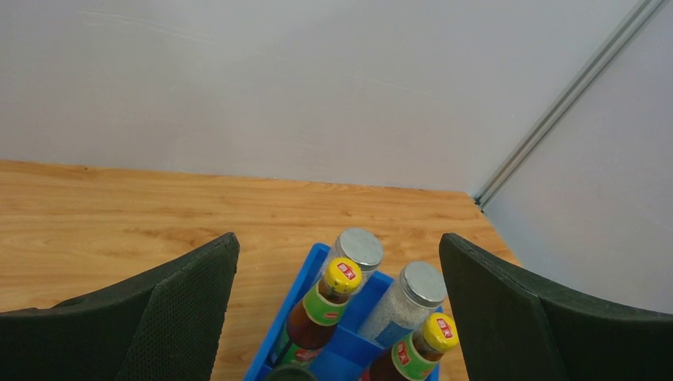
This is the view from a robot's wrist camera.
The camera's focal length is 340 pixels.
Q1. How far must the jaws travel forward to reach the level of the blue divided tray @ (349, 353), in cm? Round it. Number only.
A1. 4

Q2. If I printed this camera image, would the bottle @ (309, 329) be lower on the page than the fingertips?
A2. yes

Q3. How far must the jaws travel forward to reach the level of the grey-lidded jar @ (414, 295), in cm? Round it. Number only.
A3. 8

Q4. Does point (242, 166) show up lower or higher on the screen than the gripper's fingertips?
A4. higher

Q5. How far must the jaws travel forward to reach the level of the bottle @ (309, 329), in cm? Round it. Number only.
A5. 3

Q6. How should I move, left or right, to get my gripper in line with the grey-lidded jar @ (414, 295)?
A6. right

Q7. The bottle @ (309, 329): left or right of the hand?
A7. left

